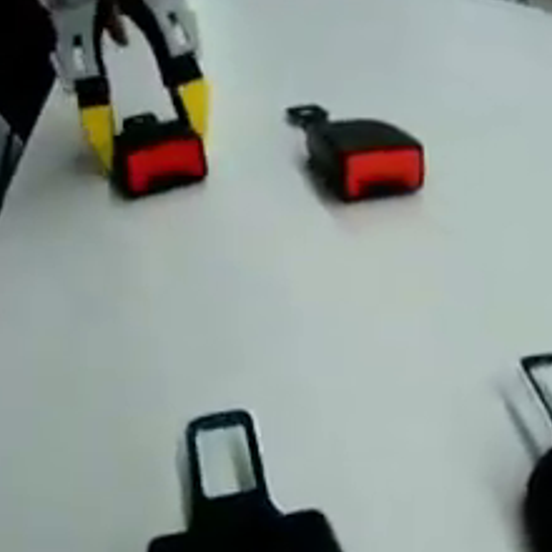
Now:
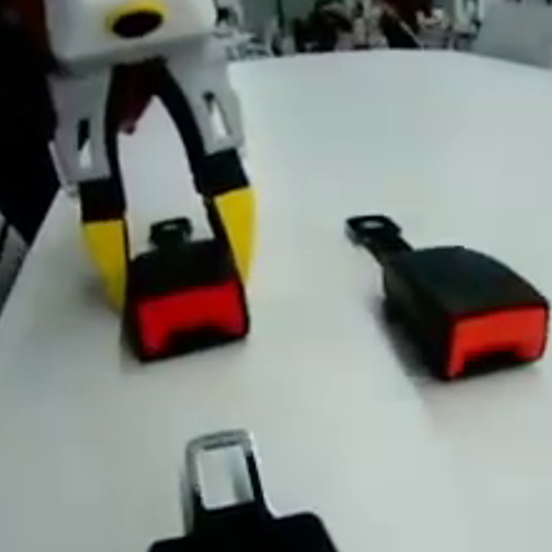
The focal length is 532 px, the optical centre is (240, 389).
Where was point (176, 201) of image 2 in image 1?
[148, 91]
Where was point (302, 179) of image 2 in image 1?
[252, 79]
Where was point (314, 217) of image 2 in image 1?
[260, 107]
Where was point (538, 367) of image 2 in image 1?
[419, 197]
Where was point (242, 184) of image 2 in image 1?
[197, 77]
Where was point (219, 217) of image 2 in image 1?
[182, 101]
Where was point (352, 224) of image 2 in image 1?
[290, 112]
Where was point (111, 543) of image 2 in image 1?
[107, 297]
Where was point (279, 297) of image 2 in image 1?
[229, 158]
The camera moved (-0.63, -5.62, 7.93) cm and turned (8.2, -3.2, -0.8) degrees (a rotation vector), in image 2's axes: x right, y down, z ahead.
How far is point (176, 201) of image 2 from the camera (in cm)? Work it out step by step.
Match in image 1: (148, 91)
Lens distortion: too large to triangulate
Depth by eye ~ 39.1 cm
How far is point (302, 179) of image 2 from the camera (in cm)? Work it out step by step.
Match in image 1: (252, 79)
Lens distortion: too large to triangulate
Depth by eye ~ 39.6 cm
